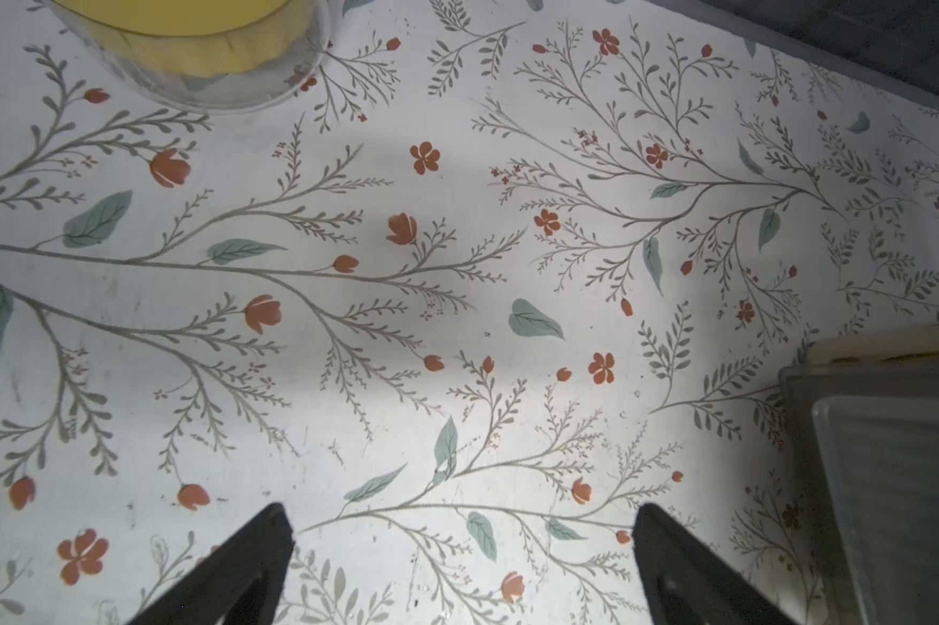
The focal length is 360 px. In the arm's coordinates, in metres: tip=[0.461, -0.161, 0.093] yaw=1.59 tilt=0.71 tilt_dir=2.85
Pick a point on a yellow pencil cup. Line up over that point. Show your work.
Yellow pencil cup: pixel (218, 56)
Spot straight below the gripper: (421, 467)
Gap right in the picture ≈ -0.086 m
Gap up in the picture ≈ 0.150 m
Picture right, in the arm's axes = (cos(yaw), sin(yaw)) = (cos(1.59), sin(1.59)) = (-0.019, 1.000)
Picture up, in the arm's axes = (-sin(yaw), cos(yaw)) = (-1.000, -0.019)
Move = gap right × picture right + gap up × picture up = -0.086 × (-0.019, 1.000) + 0.150 × (-1.000, -0.019) = (-0.148, -0.089) m
Target = tip + move = (0.461, -0.161) + (-0.148, -0.089) = (0.313, -0.250) m
Distance to move = √((-0.148)² + (-0.089)²) = 0.173 m
Lined up before the move (within 0.02 m)? 0.173 ≥ 0.02, so no
